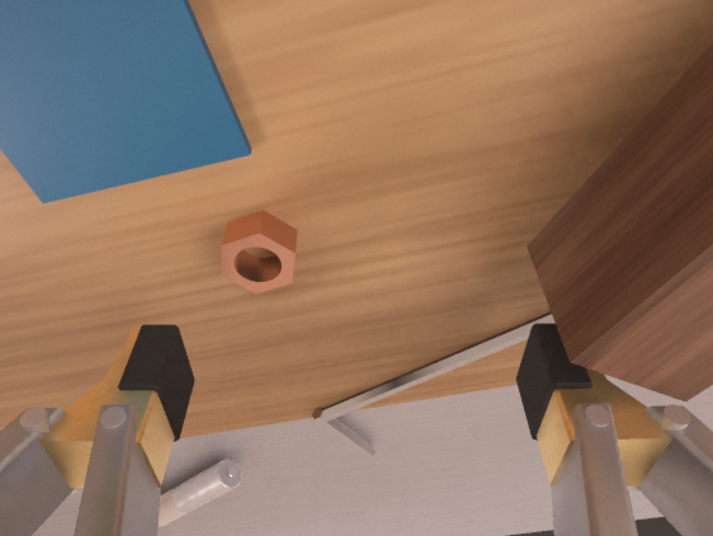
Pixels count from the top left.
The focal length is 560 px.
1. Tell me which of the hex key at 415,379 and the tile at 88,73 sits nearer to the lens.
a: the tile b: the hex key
a: the tile
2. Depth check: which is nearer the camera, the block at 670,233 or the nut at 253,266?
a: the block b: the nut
a: the block
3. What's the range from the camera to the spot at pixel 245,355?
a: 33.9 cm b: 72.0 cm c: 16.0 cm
c: 16.0 cm
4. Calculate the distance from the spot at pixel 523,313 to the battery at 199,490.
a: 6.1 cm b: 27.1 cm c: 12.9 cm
c: 12.9 cm
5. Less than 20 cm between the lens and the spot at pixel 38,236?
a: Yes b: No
a: Yes
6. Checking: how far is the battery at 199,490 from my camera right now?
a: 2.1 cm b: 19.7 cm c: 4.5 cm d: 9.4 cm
b: 19.7 cm
